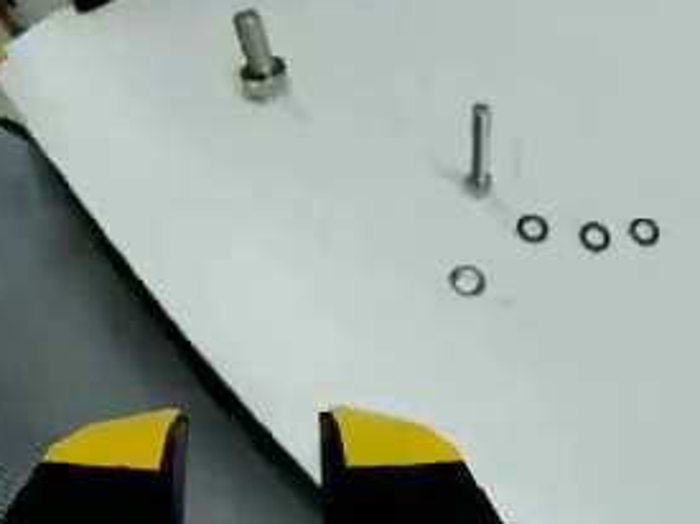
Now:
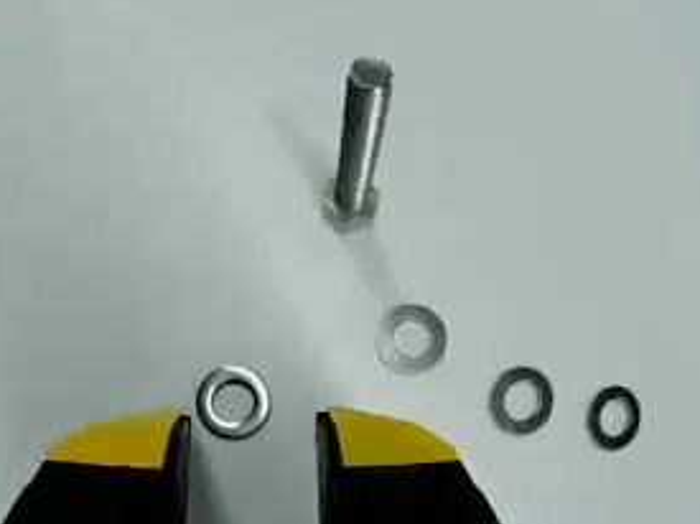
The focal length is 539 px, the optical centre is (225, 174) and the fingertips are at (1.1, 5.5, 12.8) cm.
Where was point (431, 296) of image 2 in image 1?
[532, 210]
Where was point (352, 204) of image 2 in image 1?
[481, 183]
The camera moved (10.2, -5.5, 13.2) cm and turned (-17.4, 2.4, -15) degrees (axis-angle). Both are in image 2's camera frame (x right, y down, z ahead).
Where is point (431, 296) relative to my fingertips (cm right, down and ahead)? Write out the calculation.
Same point in image 1: (532, 210)
Lens distortion: too large to triangulate
Estimated depth ≈ 14.7 cm
Right of the camera ≈ 6.0 cm
Down from the camera ≈ 3.6 cm
From the fingertips = (right, down, depth) - fingertips = (6.0, 3.6, 14.7) - (1.1, 5.5, 12.8) = (4.9, -1.9, 1.9) cm
Between the fingers? no
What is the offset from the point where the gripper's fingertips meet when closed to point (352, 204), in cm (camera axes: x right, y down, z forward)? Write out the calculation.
Same point in image 1: (481, 183)
Lens distortion: too large to triangulate
Estimated depth ≈ 15.3 cm
Right of the camera = (x - centre x) * depth / focal length = (352 - 225) * 15.3 / 539 = 3.6 cm
Down from the camera = (y - centre y) * depth / focal length = (204 - 174) * 15.3 / 539 = 0.9 cm
From the fingertips = (right, down, depth) - fingertips = (3.6, 0.9, 15.3) - (1.1, 5.5, 12.8) = (2.5, -4.6, 2.5) cm
Between the fingers? no
